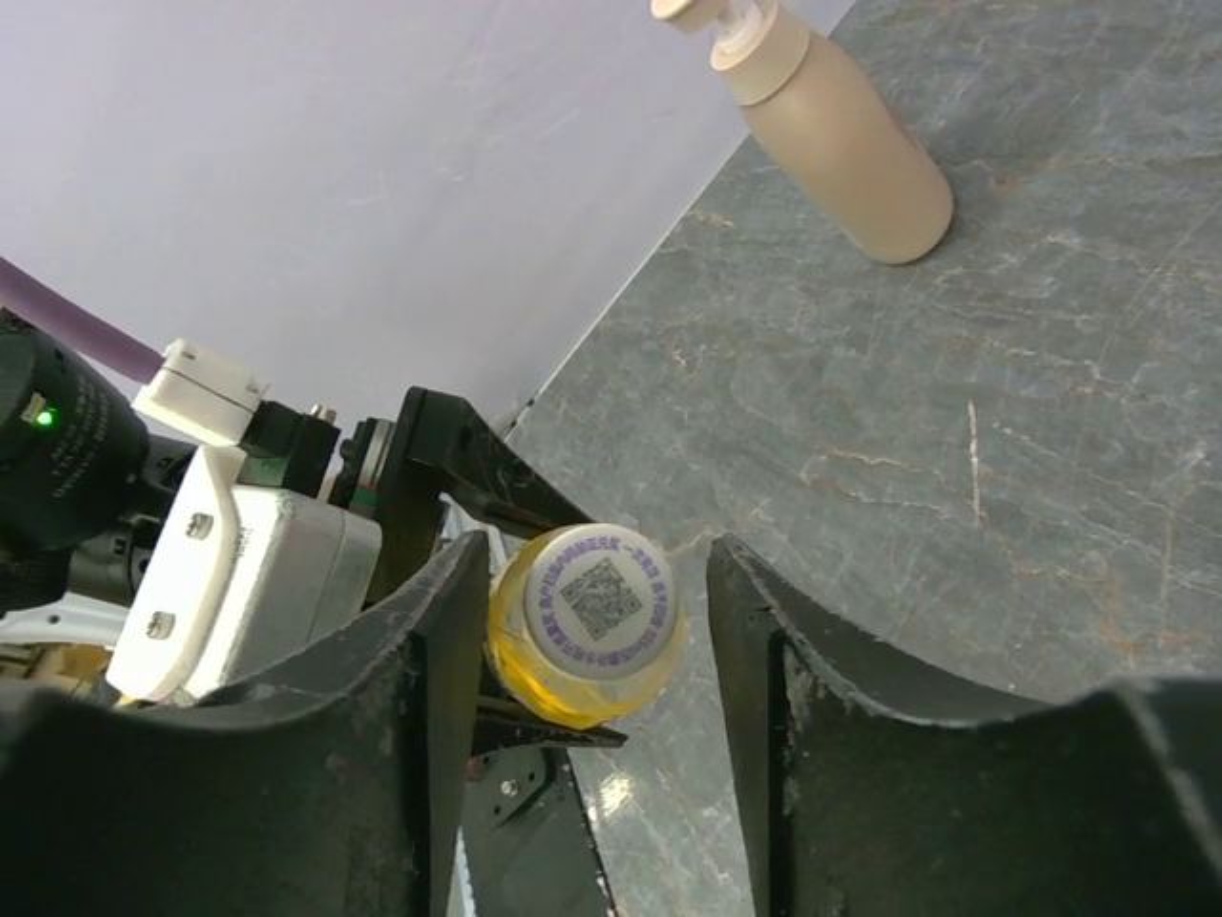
In centimetres, what is the displacement from the camera's optical center to the beige pump-top soap bottle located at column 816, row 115? Use the axes x right, y up, z backward.
(10.5, 17.4, -37.4)
